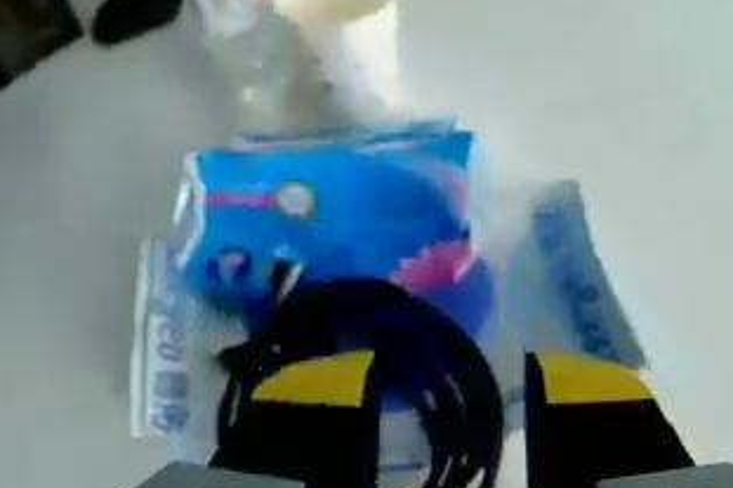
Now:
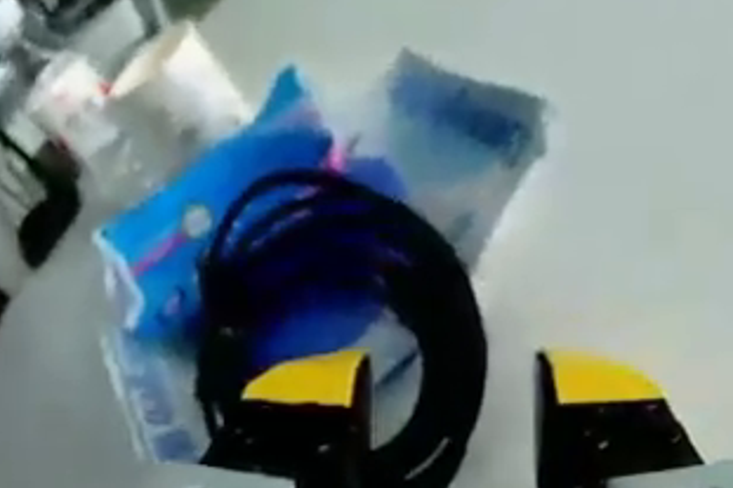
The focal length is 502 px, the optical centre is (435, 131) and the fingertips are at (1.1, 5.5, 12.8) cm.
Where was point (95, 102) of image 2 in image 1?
out of view
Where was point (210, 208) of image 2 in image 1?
[314, 196]
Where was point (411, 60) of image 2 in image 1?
[574, 204]
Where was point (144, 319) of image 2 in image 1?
[197, 257]
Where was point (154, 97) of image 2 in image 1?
[313, 42]
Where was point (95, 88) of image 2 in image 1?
out of view
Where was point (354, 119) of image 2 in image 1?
[492, 212]
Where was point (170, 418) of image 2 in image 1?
[181, 356]
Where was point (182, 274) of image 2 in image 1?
[256, 243]
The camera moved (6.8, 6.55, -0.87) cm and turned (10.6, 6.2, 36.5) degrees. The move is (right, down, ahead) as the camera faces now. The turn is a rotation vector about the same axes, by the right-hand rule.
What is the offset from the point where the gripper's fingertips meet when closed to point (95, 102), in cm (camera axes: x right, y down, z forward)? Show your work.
Same point in image 1: out of view, so can't triangulate
Depth by eye ≈ 25.4 cm
Right of the camera ≈ -20.7 cm
Down from the camera ≈ -1.8 cm
From the fingertips = (right, down, depth) - fingertips = (-20.7, -1.8, 25.4) - (1.1, 5.5, 12.8) = (-21.8, -7.3, 12.6) cm
Between the fingers? no
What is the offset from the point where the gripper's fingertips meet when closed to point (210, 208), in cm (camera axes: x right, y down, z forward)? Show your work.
Same point in image 1: (314, 196)
Lens distortion: significant, but it mostly cancels in the depth
With the camera's turn undone = (314, 196) rotated by (-10.6, -6.2, -36.5) degrees = (349, 374)
Parallax in y = 374 - 208 = 166 px
Pixels from centre = 374 - 131 = 243 px
Depth = (focal length * move down - pixels from centre * move ahead) / parallax = (502 * 6.55 - 243 * (-0.87)) / 166 = (3288.1 - (-211.41)) / 166 = 3499.51 / 166 = 21.1 cm
Right of the camera ≈ -10.3 cm
Down from the camera ≈ 3.5 cm
From the fingertips = (right, down, depth) - fingertips = (-10.3, 3.5, 21.1) - (1.1, 5.5, 12.8) = (-11.4, -2.0, 8.3) cm
Between the fingers? no
